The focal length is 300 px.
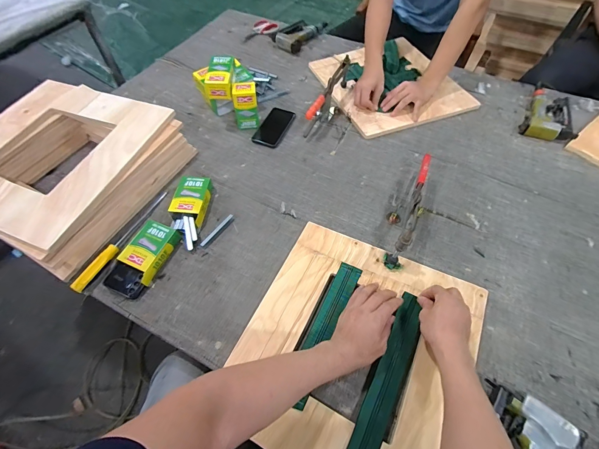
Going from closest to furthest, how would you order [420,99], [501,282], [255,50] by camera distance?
[501,282], [420,99], [255,50]

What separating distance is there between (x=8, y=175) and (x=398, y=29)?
1.411m

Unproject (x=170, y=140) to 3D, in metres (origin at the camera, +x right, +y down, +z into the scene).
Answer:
(-0.327, -0.214, 0.768)

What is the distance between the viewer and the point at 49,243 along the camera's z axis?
23.53 inches

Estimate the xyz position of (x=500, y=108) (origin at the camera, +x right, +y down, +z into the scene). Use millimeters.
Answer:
(633, -366, 956)

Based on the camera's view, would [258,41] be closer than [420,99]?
No

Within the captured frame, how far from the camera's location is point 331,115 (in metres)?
0.943

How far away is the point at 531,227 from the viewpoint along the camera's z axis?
72.1cm

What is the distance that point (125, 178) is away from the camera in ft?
2.276

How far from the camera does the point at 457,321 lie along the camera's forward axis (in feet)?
1.624

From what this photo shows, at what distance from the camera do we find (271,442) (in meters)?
0.484

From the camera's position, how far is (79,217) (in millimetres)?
618

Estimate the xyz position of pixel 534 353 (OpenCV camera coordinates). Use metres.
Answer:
(0.440, 0.241, 0.567)

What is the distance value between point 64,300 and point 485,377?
1400 millimetres

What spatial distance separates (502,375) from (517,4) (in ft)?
5.998

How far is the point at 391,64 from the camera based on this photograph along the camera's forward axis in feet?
3.481

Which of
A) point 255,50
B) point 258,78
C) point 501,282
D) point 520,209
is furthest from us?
point 255,50

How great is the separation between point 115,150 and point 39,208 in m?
0.193

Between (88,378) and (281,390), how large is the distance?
3.124 feet

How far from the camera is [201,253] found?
2.235 ft

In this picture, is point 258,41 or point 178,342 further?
point 258,41

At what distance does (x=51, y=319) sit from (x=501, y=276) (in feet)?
4.824

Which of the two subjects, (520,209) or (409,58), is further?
(409,58)
